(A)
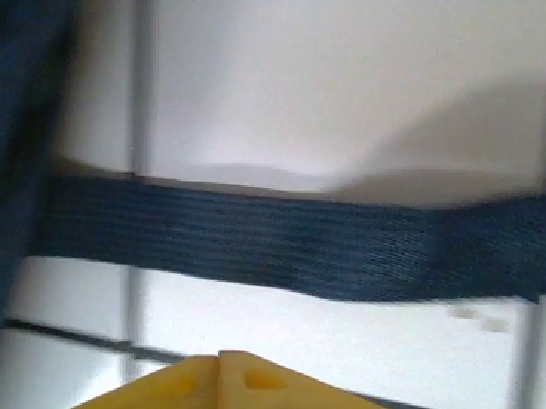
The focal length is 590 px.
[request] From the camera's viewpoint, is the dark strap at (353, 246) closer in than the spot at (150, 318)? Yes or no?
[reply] Yes.
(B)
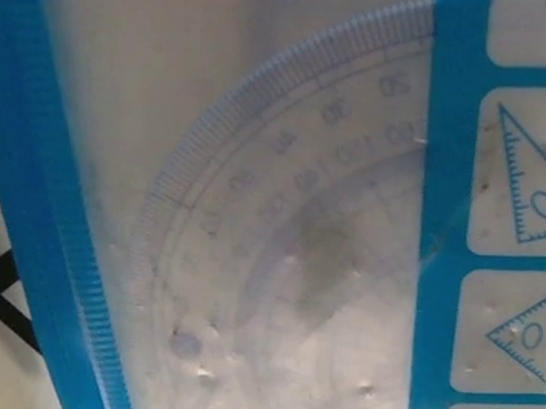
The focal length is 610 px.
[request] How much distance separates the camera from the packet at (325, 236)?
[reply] The packet at (325, 236) sits about 0.070 meters away.
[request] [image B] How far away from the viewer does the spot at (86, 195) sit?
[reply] About 0.072 meters.
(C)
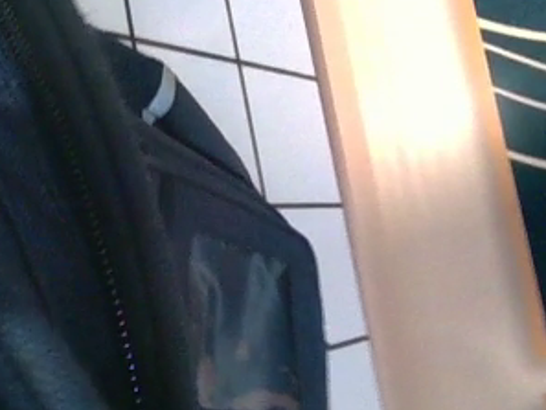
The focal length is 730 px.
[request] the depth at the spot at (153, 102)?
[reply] It's roughly 0.315 meters from the lens.
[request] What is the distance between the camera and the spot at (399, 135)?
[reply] 0.579 meters.
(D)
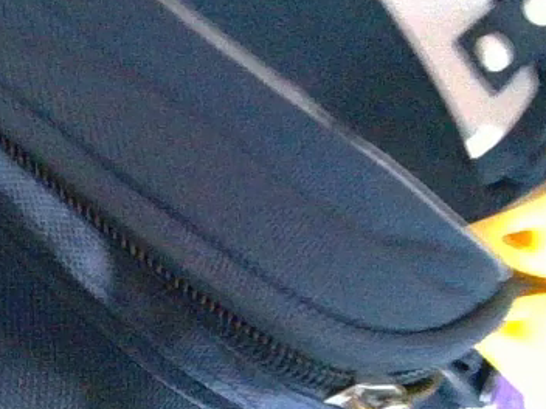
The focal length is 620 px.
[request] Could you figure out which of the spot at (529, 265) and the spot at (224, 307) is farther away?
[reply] The spot at (529, 265), I'd say.
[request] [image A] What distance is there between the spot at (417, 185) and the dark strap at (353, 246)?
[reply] Around 0.020 meters, point to point.
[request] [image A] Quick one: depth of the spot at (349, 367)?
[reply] Close to 0.152 meters.
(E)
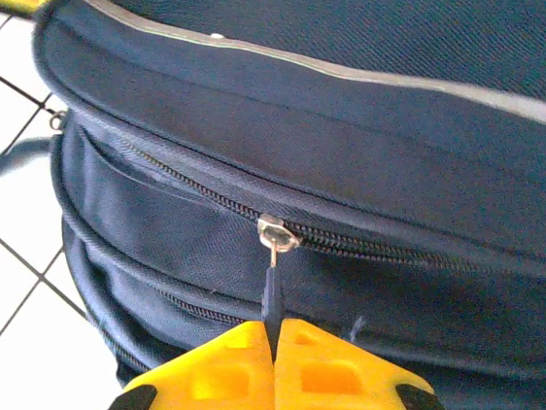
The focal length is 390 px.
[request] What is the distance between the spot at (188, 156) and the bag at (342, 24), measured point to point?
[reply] 0.088 meters
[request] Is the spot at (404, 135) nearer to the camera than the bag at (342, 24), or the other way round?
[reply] Pretty sure it's the spot at (404, 135).
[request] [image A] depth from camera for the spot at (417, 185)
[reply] Around 0.140 meters.
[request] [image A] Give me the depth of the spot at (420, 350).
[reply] 0.147 meters, roughly.
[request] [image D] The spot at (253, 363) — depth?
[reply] The camera is 0.104 meters from the spot at (253, 363).
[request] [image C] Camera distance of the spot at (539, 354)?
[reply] About 0.522 meters from the camera.
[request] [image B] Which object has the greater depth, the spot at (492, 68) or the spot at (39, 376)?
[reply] My answer is the spot at (39, 376).
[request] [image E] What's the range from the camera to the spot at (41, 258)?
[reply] 0.266 meters from the camera.
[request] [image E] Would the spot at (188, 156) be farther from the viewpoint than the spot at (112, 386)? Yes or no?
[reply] No.
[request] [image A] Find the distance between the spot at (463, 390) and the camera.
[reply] Close to 0.146 meters.
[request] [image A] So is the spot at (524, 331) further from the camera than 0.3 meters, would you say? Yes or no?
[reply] No.
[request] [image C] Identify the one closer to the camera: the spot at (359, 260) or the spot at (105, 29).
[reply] The spot at (105, 29) is closest.
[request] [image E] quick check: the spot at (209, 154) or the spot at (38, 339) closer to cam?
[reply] The spot at (209, 154).
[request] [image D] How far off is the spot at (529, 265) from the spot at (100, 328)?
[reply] roughly 0.081 meters
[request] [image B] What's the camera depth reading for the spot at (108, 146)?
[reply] 0.069 meters, roughly.
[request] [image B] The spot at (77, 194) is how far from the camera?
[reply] It's roughly 0.072 meters from the lens.
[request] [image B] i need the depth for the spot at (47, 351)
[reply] It's 0.083 meters away.
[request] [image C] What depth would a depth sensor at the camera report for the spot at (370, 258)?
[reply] 0.578 meters or so.
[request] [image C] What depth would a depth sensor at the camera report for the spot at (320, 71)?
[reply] It's 0.588 meters away.
